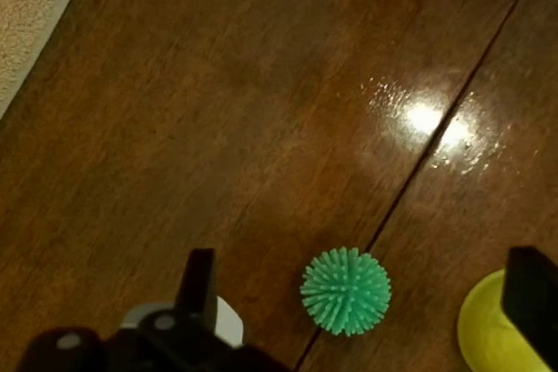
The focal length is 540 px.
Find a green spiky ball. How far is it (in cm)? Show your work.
Pixel: (344, 289)
Opposite edges: (300, 291), (390, 291)
Apparent size = 390 - 300 = 90 px
Actual size ≈ 3.8 cm
Distance from the camera = focal length * actual size / apparent size = 540 * 3.8 / 90 = 22.8 cm
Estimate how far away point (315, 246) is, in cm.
25.7
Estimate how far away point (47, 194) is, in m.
0.266
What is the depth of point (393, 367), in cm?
25.1
